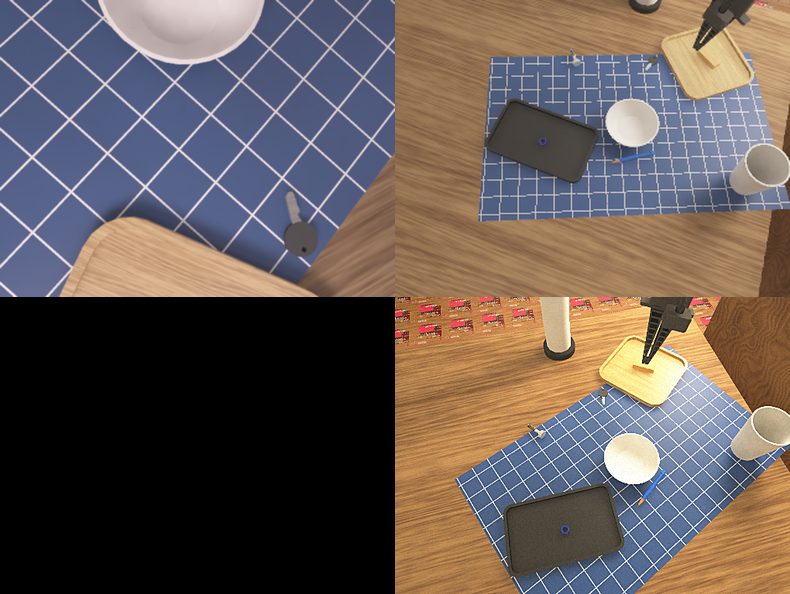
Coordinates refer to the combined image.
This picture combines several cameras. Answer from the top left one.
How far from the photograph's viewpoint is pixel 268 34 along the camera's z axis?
0.281m

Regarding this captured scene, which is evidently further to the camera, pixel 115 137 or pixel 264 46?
pixel 264 46

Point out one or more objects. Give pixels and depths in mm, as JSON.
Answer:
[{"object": "key", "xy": [298, 231], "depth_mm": 258}]

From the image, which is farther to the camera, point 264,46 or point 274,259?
point 264,46

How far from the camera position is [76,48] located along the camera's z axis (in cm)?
25.9

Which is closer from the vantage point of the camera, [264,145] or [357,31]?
[264,145]

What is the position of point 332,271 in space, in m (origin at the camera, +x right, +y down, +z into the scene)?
(0.105, 0.095, 0.261)

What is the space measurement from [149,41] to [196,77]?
0.045m

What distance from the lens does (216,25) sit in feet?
0.888

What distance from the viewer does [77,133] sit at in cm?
25.1

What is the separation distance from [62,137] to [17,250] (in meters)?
0.085

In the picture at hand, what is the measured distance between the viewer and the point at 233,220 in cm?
25.7

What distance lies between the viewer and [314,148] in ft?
0.894

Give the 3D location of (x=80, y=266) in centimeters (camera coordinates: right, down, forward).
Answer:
(-8.0, 8.0, 22.8)

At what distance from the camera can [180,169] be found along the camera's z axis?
0.257 metres

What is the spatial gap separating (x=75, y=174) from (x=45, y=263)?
65 mm

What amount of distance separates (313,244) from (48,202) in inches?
7.89

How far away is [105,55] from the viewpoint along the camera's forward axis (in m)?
0.261
